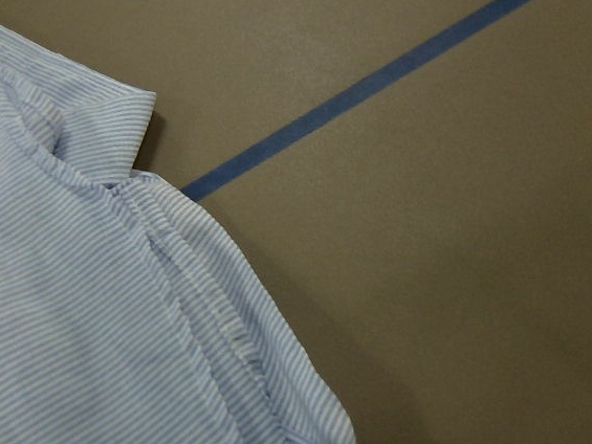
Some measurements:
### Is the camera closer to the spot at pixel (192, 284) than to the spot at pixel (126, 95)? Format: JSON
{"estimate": true}

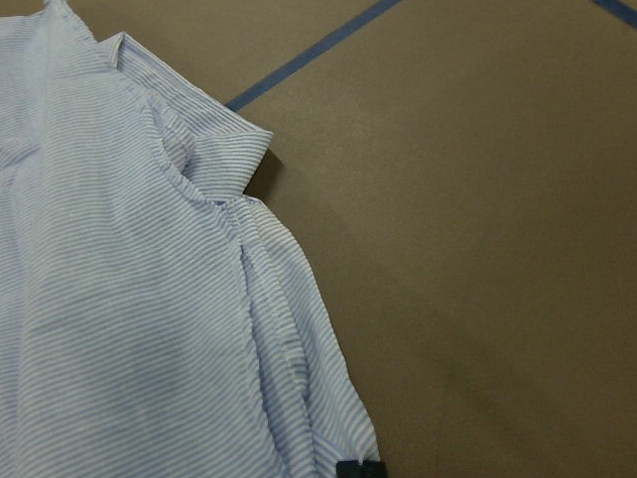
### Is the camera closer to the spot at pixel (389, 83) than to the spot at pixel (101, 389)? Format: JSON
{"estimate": false}

